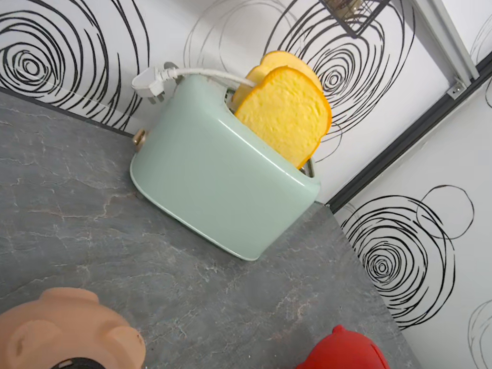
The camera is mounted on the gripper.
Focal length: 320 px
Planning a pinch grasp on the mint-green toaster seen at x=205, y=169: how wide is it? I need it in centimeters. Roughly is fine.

15

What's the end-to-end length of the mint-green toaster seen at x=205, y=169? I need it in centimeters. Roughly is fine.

21

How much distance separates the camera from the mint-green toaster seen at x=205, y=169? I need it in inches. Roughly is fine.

15

